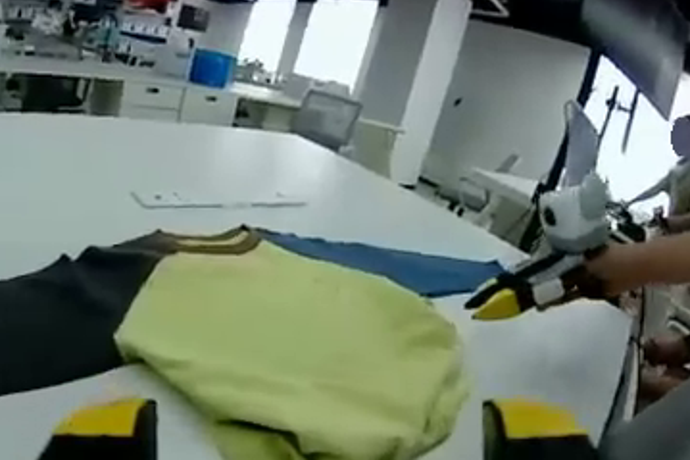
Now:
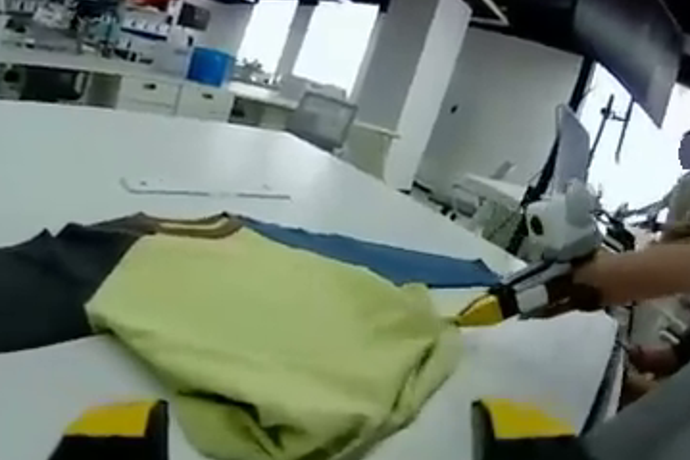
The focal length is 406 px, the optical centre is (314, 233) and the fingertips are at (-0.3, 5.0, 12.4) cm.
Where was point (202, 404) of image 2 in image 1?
[241, 433]
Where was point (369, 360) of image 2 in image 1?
[401, 378]
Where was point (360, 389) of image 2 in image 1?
[393, 409]
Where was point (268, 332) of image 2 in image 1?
[298, 352]
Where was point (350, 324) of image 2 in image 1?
[379, 340]
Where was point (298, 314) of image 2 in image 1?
[327, 331]
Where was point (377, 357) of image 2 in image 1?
[408, 374]
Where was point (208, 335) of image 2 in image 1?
[240, 360]
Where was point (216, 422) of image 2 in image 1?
[255, 450]
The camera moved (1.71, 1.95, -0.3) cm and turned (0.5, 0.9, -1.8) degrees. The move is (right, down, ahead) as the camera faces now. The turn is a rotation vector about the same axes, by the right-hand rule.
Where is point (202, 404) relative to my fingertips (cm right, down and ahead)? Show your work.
Match in image 1: (241, 433)
Lens distortion: too large to triangulate
Depth ~ 22.8 cm
Right of the camera ~ -6.9 cm
Down from the camera ~ 10.6 cm
Offset = (right, down, depth) - fingertips = (-6.9, 10.6, 22.8) - (-0.3, 5.0, 12.4) = (-6.6, 5.6, 10.4) cm
Would closing now pinch that exact spot? no
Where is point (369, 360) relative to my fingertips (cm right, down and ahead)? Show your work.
Match in image 1: (401, 378)
Lens distortion: too large to triangulate
Depth ~ 32.1 cm
Right of the camera ~ 4.6 cm
Down from the camera ~ 10.5 cm
Offset = (right, down, depth) - fingertips = (4.6, 10.5, 32.1) - (-0.3, 5.0, 12.4) = (4.9, 5.5, 19.7) cm
Would closing now pinch that exact spot? no
